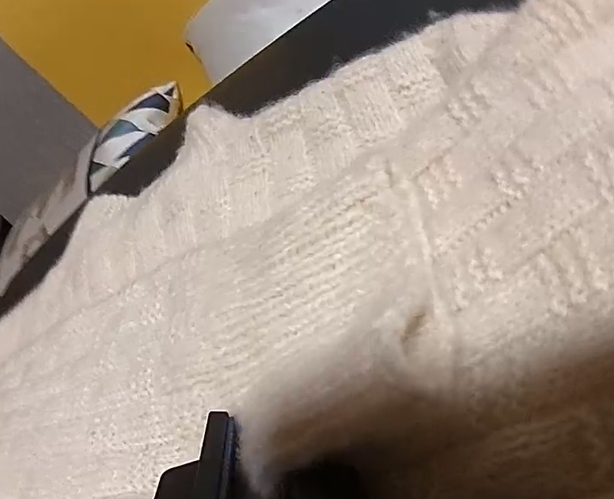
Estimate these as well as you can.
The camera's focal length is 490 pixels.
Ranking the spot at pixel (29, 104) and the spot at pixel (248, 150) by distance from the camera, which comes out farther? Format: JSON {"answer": "spot at pixel (29, 104)"}
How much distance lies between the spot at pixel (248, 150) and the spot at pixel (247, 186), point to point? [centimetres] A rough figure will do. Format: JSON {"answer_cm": 2}
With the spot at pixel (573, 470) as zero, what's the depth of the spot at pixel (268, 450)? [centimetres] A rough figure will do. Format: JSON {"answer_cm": 4}
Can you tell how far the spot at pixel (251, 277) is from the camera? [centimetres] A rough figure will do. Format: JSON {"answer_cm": 15}
